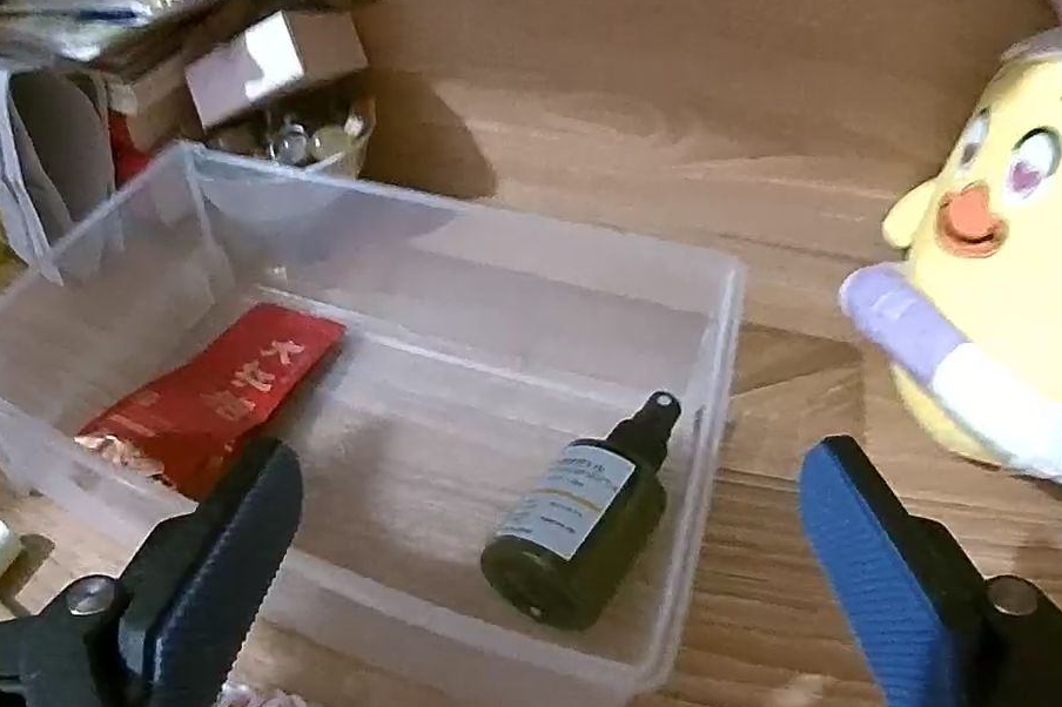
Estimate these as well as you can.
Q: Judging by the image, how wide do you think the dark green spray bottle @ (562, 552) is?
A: approx. 1.6 in
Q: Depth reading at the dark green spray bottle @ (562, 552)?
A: approx. 7.9 in
